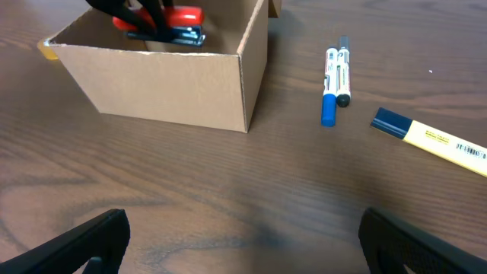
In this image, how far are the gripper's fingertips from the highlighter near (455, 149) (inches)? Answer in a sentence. The highlighter near (455, 149) lies roughly 9.4 in from the fingertips.
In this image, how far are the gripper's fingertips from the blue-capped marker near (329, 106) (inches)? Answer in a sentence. The blue-capped marker near (329, 106) lies roughly 8.3 in from the fingertips.
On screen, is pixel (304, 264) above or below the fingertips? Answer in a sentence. In the photo, pixel (304, 264) is below the fingertips.
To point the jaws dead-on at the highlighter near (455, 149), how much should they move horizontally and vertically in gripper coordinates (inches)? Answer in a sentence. To center the highlighter near (455, 149) on the tool axis, the gripper moves 7.8 in right and 1.4 in down.
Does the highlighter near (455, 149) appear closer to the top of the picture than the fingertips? Yes.
